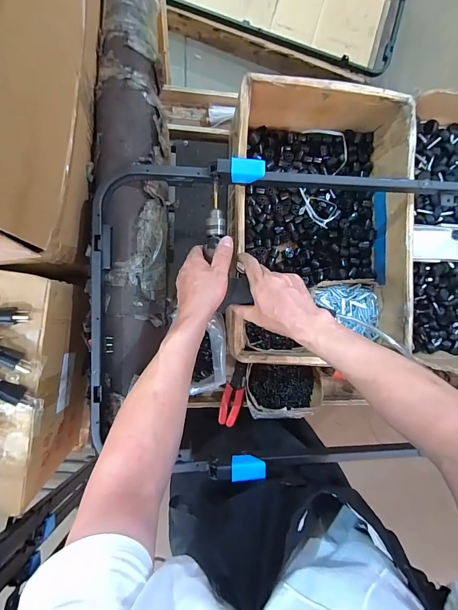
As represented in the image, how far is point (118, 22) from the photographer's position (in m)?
0.558

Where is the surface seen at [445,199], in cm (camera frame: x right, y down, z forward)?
(40.7, -19.8, 62.3)

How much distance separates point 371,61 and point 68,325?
1674 millimetres

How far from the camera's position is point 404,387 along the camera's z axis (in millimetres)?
396

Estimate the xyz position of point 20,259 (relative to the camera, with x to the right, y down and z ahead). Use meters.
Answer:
(-0.288, -0.063, 0.459)

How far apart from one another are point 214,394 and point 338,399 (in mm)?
303

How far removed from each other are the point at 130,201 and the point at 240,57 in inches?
52.63

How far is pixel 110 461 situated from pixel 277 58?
66.94 inches

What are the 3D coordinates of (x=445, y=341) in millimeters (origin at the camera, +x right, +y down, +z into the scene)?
(521, 87, 799)

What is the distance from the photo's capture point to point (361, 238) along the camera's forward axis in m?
0.759

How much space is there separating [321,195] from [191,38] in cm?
118.5

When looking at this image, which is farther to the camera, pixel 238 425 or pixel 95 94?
pixel 238 425

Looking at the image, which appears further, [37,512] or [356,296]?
[356,296]

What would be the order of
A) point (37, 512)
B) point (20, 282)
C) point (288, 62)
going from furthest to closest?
point (288, 62) → point (37, 512) → point (20, 282)

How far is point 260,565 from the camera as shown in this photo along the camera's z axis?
1.042ft

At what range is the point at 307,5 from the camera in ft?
4.608

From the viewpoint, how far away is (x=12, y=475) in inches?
18.34

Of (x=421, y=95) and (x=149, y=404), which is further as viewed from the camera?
(x=421, y=95)

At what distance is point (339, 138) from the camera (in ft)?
2.489

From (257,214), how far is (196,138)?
23.6 centimetres

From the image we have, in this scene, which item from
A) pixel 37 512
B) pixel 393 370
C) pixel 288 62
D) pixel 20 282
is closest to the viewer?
pixel 393 370

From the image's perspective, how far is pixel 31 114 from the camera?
35.8 cm

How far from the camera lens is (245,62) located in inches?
58.92
